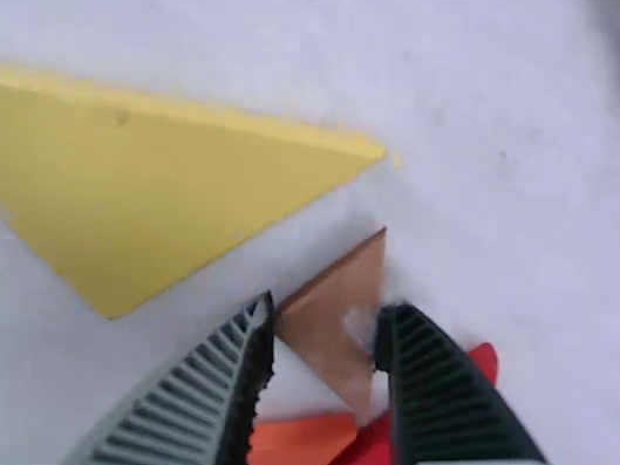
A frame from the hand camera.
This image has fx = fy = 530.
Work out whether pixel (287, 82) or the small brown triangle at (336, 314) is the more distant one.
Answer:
small brown triangle at (336, 314)
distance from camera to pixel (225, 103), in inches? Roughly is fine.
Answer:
4
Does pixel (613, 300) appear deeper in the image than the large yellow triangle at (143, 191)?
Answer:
yes
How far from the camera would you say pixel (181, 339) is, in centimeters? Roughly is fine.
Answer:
12
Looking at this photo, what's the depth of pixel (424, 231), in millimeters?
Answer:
113
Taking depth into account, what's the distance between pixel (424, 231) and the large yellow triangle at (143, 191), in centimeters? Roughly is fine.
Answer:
6
